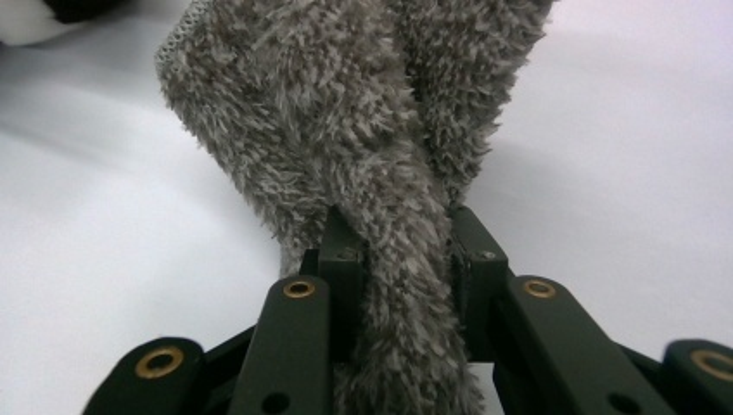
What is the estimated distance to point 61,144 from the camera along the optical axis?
0.183 metres

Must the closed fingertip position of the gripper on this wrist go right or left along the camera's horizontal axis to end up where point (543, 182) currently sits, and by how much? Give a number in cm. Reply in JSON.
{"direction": "right", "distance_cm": 5.6}

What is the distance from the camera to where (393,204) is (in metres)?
0.080

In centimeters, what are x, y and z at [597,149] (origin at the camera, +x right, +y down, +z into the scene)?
(8.5, -2.1, 13.6)

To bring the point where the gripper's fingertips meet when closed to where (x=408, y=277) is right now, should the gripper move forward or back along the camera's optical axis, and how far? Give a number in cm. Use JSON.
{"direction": "back", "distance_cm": 3.7}

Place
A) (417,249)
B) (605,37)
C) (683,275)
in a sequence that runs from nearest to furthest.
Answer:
(417,249) → (683,275) → (605,37)

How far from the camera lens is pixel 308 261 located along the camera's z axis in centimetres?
8.8

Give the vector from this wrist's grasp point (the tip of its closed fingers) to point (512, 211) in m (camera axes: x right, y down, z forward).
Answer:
(0.044, -0.005, 0.022)

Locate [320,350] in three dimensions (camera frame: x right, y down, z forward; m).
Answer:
(-0.007, 0.021, 0.056)

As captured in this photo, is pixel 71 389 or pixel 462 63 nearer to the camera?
pixel 462 63

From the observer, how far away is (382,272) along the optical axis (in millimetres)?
78

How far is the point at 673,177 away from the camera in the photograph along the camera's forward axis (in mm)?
129

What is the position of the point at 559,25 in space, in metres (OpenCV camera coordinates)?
(0.081, -0.077, 0.157)

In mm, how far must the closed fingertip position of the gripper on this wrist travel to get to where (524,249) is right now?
50

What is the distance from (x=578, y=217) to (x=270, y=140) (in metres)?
0.106

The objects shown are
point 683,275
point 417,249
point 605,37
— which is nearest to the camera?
point 417,249

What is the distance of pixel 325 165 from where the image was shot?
0.292 ft

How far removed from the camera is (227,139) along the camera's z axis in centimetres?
9.6

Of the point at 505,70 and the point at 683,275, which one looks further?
the point at 683,275

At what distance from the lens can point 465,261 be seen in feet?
0.249

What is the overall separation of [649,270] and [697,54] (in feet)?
0.288

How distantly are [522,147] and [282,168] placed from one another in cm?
9.3

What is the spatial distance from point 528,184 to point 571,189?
0.015m

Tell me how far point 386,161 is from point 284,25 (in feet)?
0.130

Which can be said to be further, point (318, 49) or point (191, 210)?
point (191, 210)

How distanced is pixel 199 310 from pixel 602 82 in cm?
17.8

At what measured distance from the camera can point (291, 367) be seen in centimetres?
5.3
